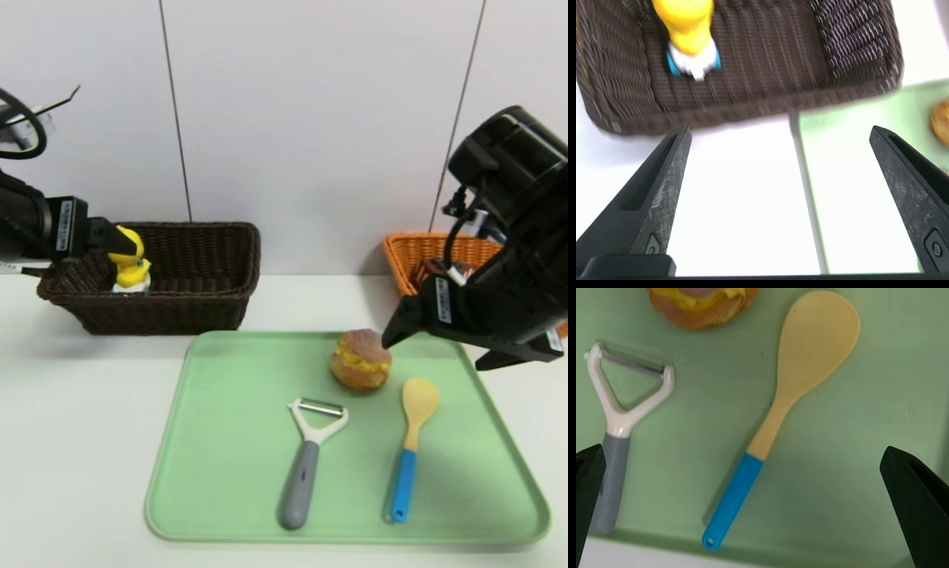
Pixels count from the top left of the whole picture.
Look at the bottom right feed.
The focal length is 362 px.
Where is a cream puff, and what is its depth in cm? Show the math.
Position in the image: (702, 300)
Edge pixels: (650, 300), (753, 300)
Apparent span = 753 - 650 = 103 px
True span ≈ 5.8 cm
Distance from the camera = focal length × true span / apparent span = 362 × 5.8 / 103 = 20.4 cm
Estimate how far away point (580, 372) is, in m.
0.27
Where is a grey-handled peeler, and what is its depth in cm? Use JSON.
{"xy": [618, 422], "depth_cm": 25.7}
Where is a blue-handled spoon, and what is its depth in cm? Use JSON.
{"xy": [790, 382], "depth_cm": 22.2}
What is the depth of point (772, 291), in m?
0.21
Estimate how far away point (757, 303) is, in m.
0.22
